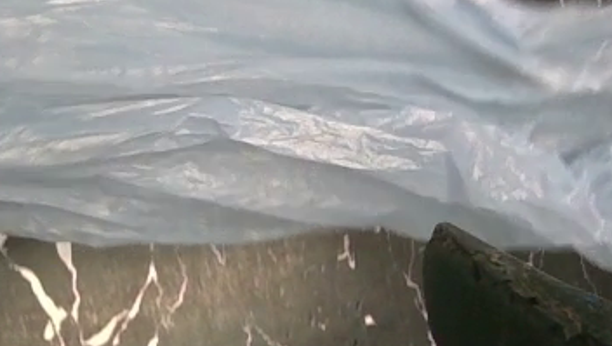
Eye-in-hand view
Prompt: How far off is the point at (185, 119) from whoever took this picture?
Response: Roughly 26.0 centimeters from the viewpoint.

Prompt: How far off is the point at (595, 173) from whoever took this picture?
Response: Roughly 31.3 centimeters from the viewpoint.

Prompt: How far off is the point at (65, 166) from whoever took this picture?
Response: Roughly 24.5 centimeters from the viewpoint.

